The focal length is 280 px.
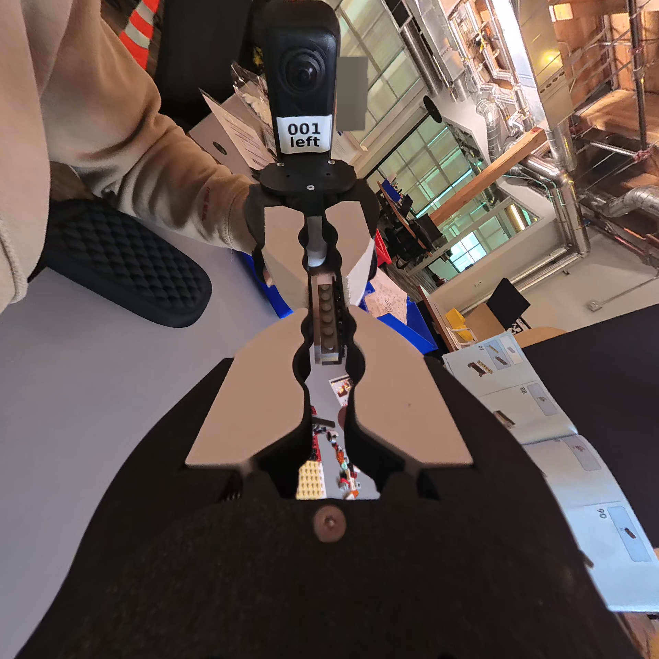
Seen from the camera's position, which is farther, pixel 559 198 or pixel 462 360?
pixel 559 198

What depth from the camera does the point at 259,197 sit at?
7.71 inches

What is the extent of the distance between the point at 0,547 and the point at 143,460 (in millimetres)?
217

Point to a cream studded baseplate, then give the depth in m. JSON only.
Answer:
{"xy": [310, 477], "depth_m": 0.344}

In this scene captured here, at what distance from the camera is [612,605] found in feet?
1.017

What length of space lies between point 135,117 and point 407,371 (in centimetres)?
37.5

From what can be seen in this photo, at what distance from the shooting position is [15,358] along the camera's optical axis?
0.221 m

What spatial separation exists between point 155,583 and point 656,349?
0.636 m

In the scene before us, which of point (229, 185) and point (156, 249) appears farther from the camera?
point (156, 249)

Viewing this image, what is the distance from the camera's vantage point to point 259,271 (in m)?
0.201

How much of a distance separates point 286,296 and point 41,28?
25.0 cm

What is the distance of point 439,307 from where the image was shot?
262.4cm

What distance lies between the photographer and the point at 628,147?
10.140 feet

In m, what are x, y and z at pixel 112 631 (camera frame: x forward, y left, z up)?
(0.038, 0.030, -0.042)

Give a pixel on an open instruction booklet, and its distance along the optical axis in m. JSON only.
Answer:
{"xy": [534, 410], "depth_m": 0.435}

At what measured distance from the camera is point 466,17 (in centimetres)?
406.4

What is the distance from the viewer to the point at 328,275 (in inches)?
6.13

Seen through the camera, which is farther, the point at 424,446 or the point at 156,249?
the point at 156,249

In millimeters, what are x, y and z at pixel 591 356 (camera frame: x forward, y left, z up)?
(446, -423, -43)
